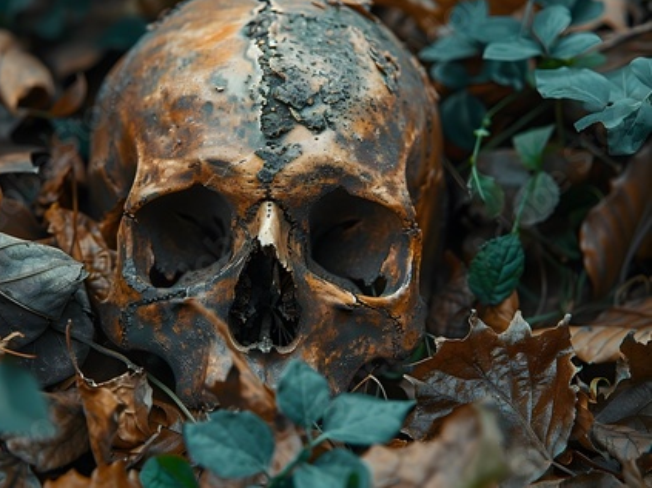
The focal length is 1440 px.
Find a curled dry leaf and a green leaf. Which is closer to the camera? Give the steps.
Curled dry leaf: at (30, 299), depth ≈ 59.2 cm
Green leaf: at (364, 419), depth ≈ 50.0 cm
Comparison: 50.0 < 59.2
Closer: green leaf
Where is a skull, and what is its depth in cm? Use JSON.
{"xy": [268, 188], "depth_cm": 58.5}
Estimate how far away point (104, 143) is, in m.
0.654
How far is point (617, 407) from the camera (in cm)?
59.0
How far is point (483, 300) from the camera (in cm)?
64.7
